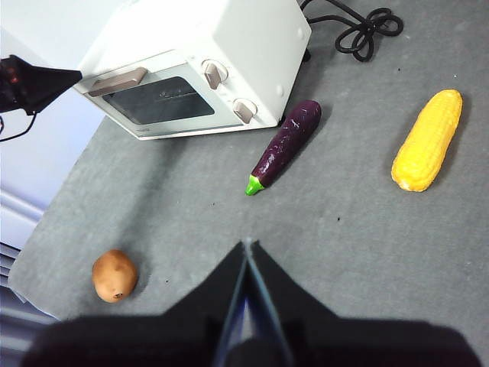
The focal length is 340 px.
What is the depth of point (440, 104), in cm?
38.3
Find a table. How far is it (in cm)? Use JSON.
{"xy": [192, 222], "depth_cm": 56.0}
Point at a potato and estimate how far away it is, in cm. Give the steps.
Position in the image: (115, 276)
Opposite edges: (98, 258), (128, 295)
Size in pixels = √((128 - 98)² + (295 - 258)²) = 48 px
True size ≈ 7.7 cm
Distance from the camera = focal length × true size / size in pixels = 340 × 7.7 / 48 = 54.5 cm
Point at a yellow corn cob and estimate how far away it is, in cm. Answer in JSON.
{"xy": [428, 139], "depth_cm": 36.6}
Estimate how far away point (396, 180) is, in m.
0.376
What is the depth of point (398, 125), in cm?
44.2
